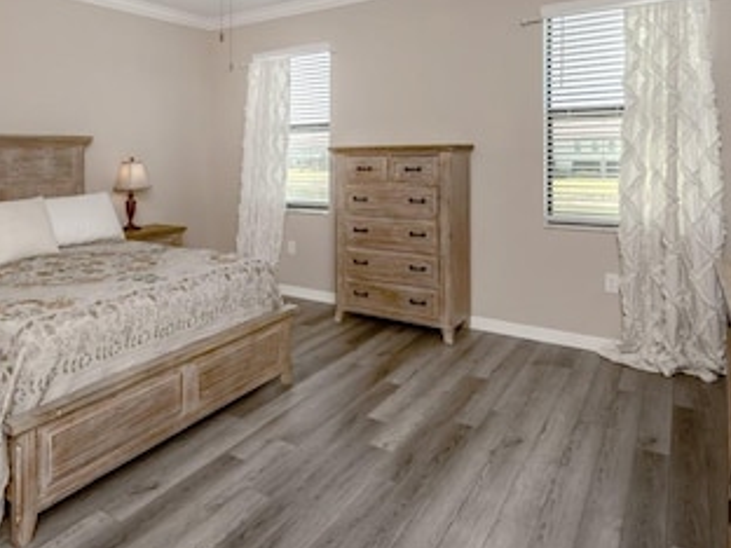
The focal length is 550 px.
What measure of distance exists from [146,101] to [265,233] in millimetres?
1611

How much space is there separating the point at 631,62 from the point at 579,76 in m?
0.35

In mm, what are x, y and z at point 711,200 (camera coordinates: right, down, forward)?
(1956, -474, 3333)

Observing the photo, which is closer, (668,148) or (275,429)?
(275,429)

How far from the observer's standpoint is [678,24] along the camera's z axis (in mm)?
3211

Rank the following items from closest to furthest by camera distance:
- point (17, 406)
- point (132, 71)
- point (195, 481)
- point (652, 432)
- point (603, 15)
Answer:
point (17, 406) < point (195, 481) < point (652, 432) < point (603, 15) < point (132, 71)

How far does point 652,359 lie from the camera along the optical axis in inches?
142

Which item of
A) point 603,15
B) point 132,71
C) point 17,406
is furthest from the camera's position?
point 132,71

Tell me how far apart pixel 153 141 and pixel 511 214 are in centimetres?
316

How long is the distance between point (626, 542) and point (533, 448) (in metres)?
0.59

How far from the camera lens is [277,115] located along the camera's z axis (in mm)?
4806

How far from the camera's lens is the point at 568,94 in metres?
3.71

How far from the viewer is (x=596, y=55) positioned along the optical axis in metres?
3.56

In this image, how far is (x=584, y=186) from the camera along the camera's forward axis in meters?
3.79

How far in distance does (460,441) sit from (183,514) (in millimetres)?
1257

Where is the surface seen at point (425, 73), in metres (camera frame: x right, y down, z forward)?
(0.45, -1.58, 4.10)

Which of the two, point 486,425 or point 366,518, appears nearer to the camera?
point 366,518

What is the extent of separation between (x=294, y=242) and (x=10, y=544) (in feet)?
11.0

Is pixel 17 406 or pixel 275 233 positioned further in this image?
pixel 275 233

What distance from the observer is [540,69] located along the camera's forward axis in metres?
3.69

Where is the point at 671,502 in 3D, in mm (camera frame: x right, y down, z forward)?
(1136, 812, 2430)

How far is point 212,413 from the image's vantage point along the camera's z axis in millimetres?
2945

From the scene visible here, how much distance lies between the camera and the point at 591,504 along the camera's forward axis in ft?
7.89
